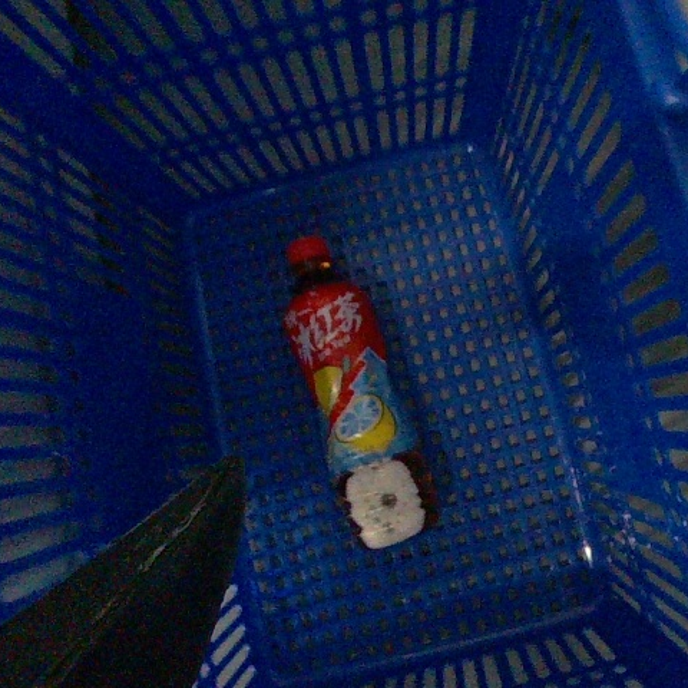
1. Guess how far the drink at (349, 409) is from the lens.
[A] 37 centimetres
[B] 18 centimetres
[A]
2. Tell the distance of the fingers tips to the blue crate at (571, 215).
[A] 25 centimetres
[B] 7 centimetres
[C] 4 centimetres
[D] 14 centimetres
[A]
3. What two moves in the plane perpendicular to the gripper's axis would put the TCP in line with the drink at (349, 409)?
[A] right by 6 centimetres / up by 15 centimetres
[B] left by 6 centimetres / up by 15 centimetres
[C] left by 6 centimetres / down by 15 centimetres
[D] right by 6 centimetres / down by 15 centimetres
[C]
